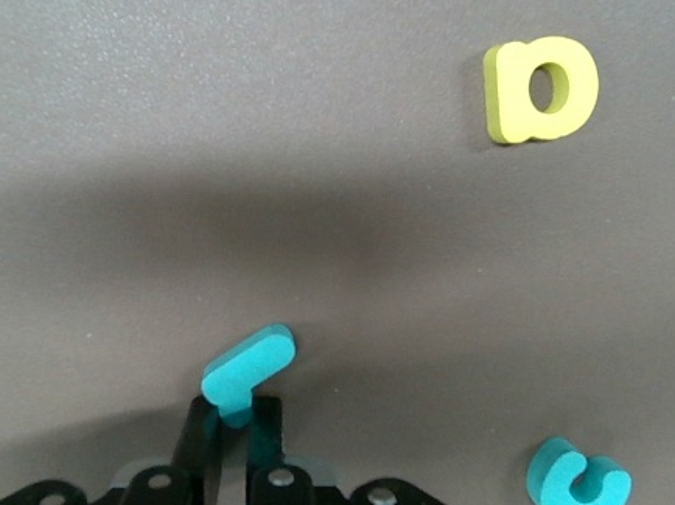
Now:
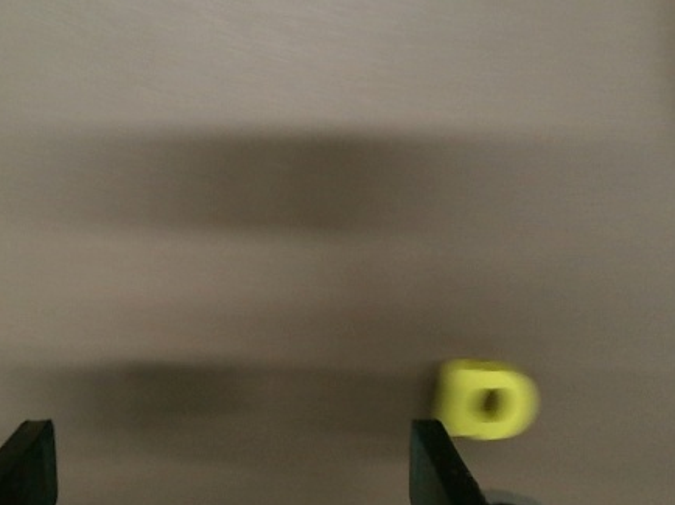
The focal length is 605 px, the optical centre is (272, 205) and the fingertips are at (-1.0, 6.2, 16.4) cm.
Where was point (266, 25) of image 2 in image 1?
out of view
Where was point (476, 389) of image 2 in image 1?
[529, 67]
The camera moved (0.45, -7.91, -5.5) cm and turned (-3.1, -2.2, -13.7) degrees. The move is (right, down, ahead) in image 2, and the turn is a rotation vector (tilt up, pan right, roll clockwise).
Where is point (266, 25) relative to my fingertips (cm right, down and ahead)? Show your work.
Match in image 1: out of view, so can't triangulate
Estimated depth ~ 17.5 cm
Right of the camera = (x - centre x) * depth / focal length = (266 - 272) * 17.5 / 605 = -0.2 cm
Down from the camera = (y - centre y) * depth / focal length = (25 - 205) * 17.5 / 605 = -5.2 cm
Offset = (right, down, depth) - fingertips = (-0.2, -5.2, 17.5) - (-1.0, 6.2, 16.4) = (0.8, -11.4, 1.1) cm
Between the fingers? no
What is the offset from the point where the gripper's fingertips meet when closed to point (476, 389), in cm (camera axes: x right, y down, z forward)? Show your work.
Match in image 1: (529, 67)
Lens distortion: small
Corrected for the turn = (529, 67) rotated by (3.1, 2.2, 13.7) degrees = (590, 100)
Parallax in y = 100 - 389 = -289 px
Pixels from centre = 100 - 205 = -105 px
Depth = (focal length * move down - pixels from centre * move ahead) / parallax = (605 * (-7.91) - (-105) * (-5.5)) / (-289) = (-4785.55 - 577.5) / (-289) = -5363.05 / (-289) = 18.6 cm
Right of the camera = (x - centre x) * depth / focal length = (476 - 272) * 18.6 / 605 = 6.3 cm
Down from the camera = (y - centre y) * depth / focal length = (389 - 205) * 18.6 / 605 = 5.7 cm
Offset = (right, down, depth) - fingertips = (6.3, 5.7, 18.6) - (-1.0, 6.2, 16.4) = (7.3, -0.5, 2.2) cm
Between the fingers? no
